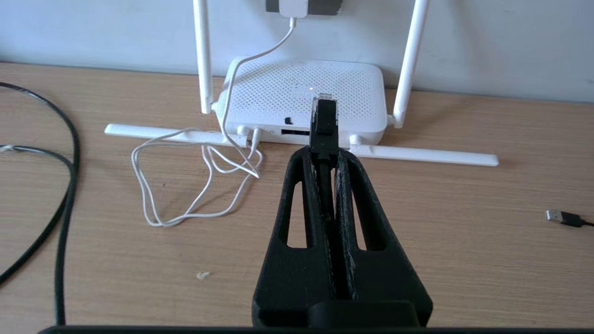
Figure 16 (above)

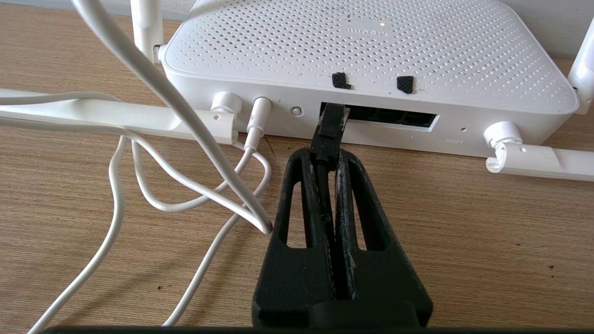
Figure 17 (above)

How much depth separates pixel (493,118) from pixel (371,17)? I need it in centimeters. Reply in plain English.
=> Compared with pixel (493,118), pixel (371,17) is farther from the lens by 3.0 centimeters.
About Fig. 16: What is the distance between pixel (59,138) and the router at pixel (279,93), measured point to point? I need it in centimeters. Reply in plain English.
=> distance from pixel (59,138) to the router at pixel (279,93) is roughly 26.1 centimeters
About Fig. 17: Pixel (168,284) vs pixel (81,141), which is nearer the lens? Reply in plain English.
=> Measured from the camera, the closer of pixel (168,284) and pixel (81,141) is pixel (168,284).
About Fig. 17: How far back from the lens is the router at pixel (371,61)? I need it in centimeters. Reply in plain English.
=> The distance between the camera and the router at pixel (371,61) comes out to 14.1 centimeters.
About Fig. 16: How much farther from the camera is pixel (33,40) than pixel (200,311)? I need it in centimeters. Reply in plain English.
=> Pixel (33,40) sits deeper in the scene than pixel (200,311), by 11.9 centimeters.
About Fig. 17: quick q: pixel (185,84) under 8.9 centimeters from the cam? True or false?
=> false
